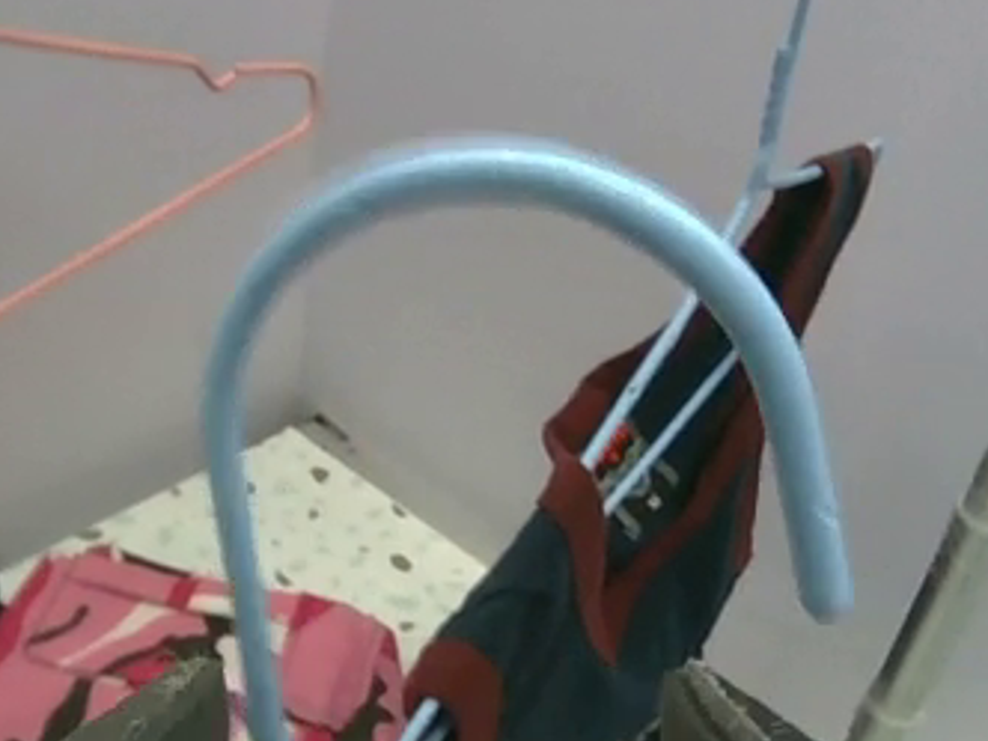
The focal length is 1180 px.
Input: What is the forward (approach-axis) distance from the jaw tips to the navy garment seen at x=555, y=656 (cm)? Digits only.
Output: 13.0
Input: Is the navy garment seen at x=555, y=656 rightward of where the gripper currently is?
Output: Yep.
